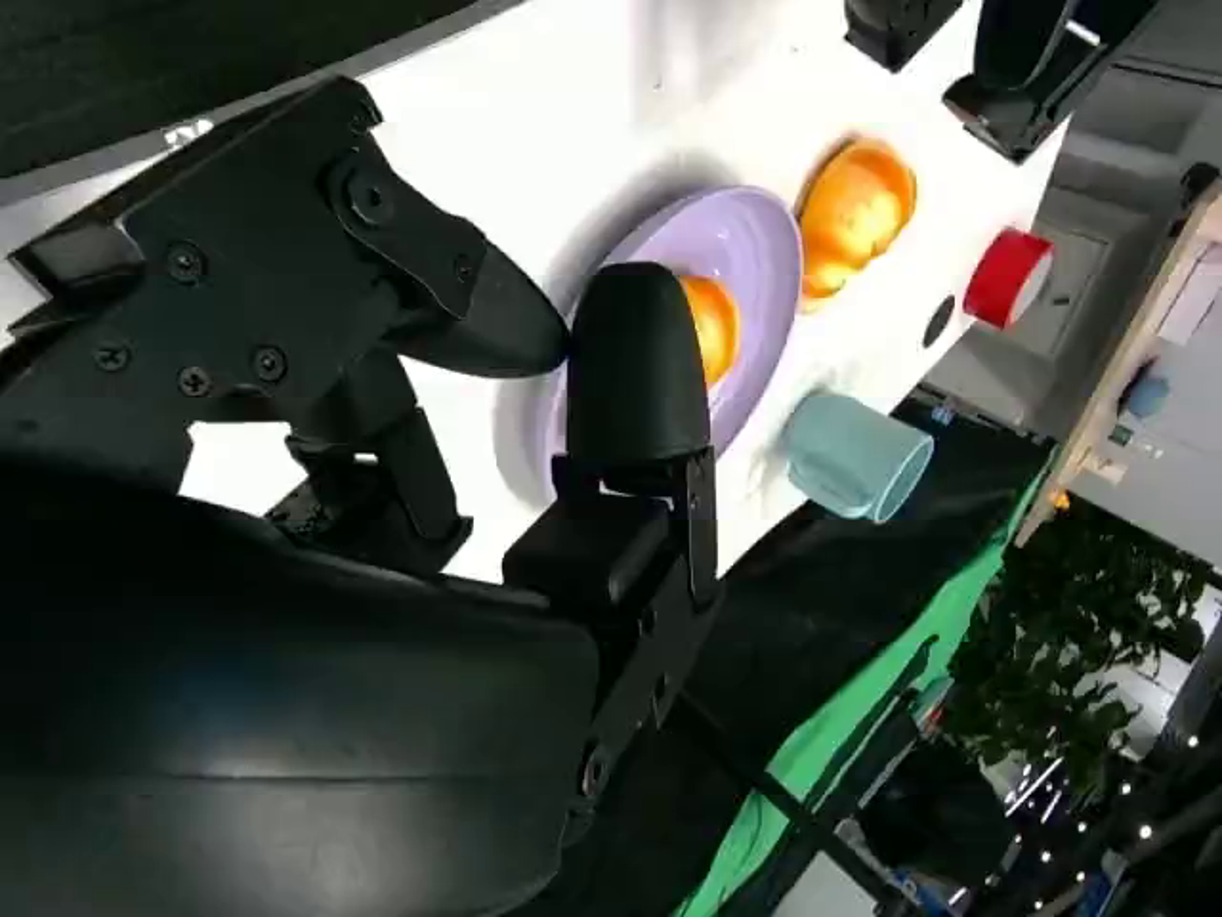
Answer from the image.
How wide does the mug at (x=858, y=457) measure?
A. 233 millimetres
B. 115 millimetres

B. 115 millimetres

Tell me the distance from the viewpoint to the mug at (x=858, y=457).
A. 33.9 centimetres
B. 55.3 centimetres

B. 55.3 centimetres

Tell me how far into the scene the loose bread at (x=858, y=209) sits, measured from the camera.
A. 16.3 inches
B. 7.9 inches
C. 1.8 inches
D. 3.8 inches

A. 16.3 inches

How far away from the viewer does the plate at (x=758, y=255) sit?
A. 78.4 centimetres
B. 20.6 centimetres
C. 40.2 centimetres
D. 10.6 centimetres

C. 40.2 centimetres

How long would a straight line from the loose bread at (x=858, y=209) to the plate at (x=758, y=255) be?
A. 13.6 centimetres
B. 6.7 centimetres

B. 6.7 centimetres

